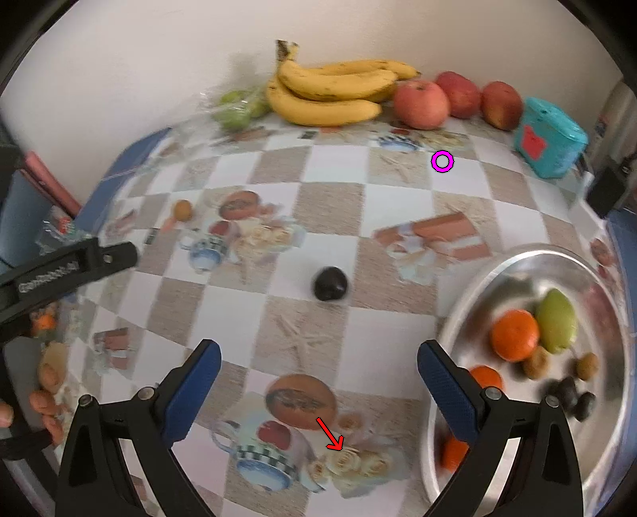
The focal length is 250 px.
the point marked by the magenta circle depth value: 21.9 cm.
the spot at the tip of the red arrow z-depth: 13.4 cm.
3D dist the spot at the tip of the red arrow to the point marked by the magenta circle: 28.1 cm.
